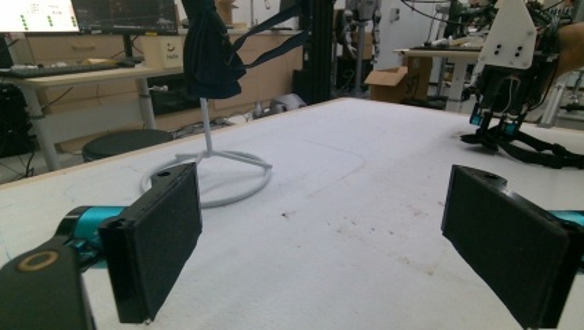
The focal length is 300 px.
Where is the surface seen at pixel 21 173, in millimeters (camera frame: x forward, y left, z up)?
(1830, 1671, -55)

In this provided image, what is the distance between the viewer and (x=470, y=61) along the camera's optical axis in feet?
6.025

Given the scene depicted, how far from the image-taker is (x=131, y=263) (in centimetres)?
6.5

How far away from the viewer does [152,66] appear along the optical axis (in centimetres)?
151.2

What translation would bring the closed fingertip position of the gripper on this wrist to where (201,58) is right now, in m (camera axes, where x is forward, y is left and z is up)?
(0.062, 0.063, 0.070)

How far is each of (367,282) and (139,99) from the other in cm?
202.2

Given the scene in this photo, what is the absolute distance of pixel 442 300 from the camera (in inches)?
6.90

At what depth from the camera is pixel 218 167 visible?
357 millimetres

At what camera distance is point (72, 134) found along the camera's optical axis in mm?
1609

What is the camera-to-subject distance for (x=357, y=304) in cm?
17.3

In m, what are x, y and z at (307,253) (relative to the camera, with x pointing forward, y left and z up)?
(0.214, -0.011, -0.064)

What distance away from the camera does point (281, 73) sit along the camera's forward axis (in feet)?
11.060

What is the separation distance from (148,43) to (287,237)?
5.130 ft

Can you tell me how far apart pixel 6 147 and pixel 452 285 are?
9.348ft

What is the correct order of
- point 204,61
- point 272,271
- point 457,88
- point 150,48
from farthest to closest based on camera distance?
point 457,88 → point 150,48 → point 272,271 → point 204,61

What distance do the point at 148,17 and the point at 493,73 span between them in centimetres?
186.8

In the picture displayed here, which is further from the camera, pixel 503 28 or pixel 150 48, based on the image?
pixel 150 48

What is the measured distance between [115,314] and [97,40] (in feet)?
8.363

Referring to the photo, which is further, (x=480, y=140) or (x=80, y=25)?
(x=80, y=25)

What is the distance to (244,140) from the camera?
44.5 cm

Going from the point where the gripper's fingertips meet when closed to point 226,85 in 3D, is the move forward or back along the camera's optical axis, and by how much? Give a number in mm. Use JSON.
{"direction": "forward", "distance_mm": 81}

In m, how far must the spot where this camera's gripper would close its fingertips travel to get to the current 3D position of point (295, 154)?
0.278

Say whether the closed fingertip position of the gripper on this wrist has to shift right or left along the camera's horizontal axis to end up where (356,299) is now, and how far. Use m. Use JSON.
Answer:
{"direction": "right", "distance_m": 0.028}

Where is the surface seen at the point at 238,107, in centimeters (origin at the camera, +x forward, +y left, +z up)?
(312.0, 55.6, 59.7)

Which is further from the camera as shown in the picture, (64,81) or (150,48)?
(150,48)

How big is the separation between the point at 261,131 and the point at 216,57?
0.307 metres

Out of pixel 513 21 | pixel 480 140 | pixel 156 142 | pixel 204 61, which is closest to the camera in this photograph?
pixel 204 61
